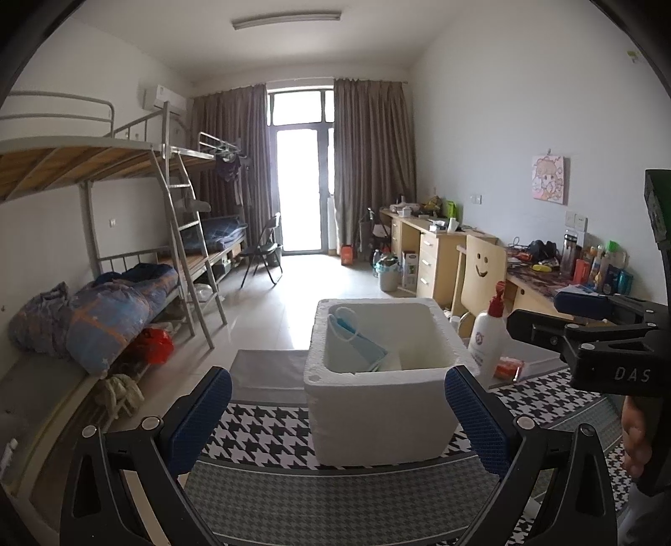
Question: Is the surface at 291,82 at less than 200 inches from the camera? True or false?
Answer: true

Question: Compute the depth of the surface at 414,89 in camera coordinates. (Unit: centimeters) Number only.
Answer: 279.5

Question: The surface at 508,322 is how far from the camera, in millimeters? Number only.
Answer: 133

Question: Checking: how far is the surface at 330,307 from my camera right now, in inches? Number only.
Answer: 14.0

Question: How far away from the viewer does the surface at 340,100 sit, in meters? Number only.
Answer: 2.944

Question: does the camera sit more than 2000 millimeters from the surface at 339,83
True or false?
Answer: true

